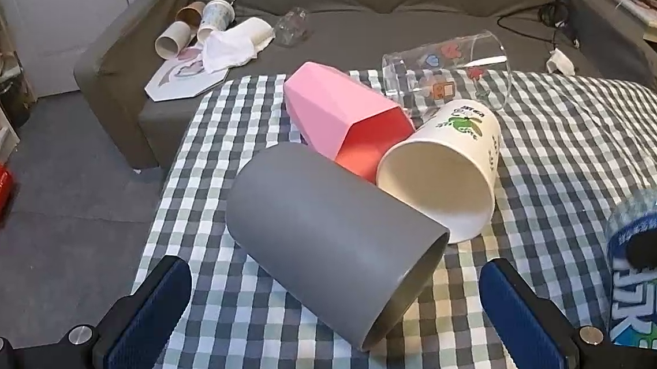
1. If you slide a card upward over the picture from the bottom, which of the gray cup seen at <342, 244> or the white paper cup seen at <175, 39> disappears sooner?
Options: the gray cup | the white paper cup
the gray cup
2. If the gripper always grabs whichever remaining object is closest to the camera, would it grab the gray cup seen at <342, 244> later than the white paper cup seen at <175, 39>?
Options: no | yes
no
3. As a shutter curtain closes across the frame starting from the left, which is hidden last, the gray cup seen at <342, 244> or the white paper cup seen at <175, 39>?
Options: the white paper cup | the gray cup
the gray cup
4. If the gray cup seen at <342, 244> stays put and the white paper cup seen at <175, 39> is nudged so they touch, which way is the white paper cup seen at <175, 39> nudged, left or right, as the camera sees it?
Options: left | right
right
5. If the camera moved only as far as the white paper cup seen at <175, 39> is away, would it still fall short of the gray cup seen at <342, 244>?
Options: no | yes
no
